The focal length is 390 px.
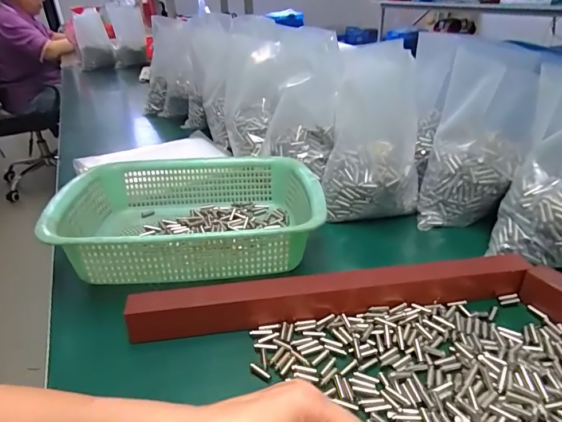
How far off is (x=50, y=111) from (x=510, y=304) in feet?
7.712

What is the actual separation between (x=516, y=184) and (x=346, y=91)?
24.3 centimetres

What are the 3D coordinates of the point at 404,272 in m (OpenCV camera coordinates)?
(0.122, 0.061, 0.384)

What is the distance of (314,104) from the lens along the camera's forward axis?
0.572 m

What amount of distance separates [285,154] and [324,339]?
30.4 cm

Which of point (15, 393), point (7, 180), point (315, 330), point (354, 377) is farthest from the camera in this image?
point (7, 180)

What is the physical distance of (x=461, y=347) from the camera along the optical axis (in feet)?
1.115

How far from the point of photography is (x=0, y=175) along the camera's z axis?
92.09 inches

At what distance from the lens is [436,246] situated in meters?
0.531

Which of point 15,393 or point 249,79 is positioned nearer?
point 15,393

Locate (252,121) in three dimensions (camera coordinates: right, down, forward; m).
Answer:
(-0.050, -0.158, 0.684)

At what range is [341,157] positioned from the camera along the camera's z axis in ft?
1.725

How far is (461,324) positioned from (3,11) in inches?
91.16

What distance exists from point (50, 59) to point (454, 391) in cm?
226.9

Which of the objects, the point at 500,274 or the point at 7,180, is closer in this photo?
the point at 500,274

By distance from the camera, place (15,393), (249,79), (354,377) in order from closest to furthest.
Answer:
1. (15,393)
2. (354,377)
3. (249,79)

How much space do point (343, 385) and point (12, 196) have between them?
2.470 meters

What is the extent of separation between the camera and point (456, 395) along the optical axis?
11.94 inches

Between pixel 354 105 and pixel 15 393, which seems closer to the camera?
pixel 15 393

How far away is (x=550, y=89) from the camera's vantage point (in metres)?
0.394

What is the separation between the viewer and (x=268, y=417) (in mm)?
227

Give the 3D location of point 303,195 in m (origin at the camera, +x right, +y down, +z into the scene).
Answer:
(0.030, -0.022, 0.532)

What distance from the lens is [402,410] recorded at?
11.55 inches
